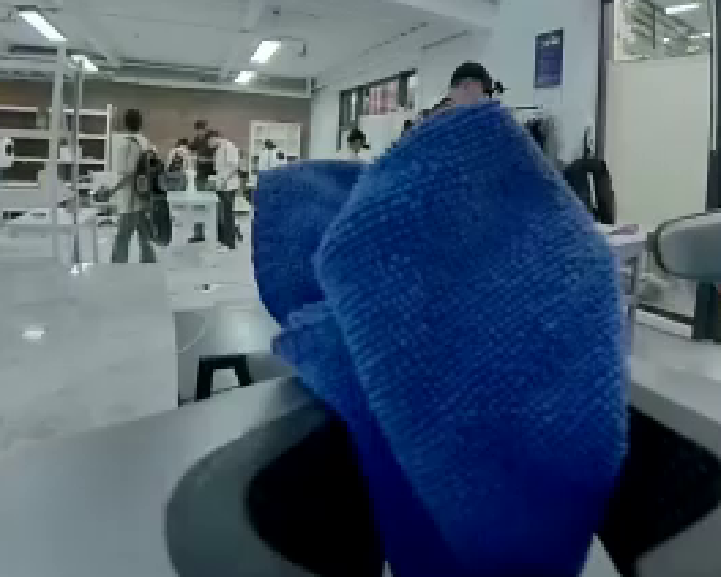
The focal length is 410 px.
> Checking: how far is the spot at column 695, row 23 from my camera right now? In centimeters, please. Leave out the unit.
169.5
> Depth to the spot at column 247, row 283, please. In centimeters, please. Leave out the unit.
448.2
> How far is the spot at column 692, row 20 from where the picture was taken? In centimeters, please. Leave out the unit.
170.8
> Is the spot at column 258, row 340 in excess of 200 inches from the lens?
no
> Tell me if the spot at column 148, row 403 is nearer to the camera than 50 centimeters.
no
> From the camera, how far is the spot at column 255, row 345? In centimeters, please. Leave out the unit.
262.0
